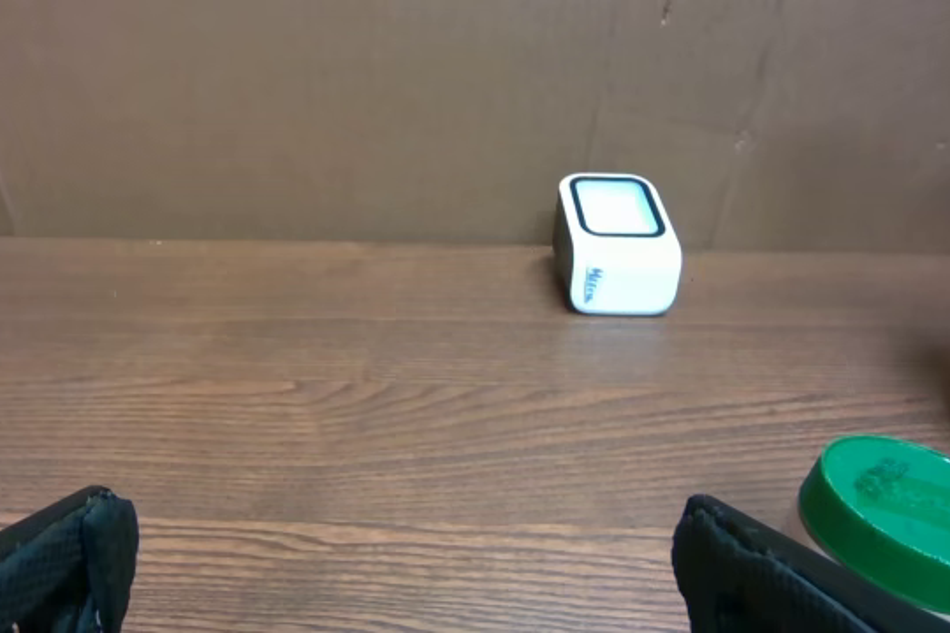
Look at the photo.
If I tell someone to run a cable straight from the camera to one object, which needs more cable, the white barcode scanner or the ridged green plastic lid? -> The white barcode scanner.
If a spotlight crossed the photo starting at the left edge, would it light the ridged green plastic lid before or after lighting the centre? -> After.
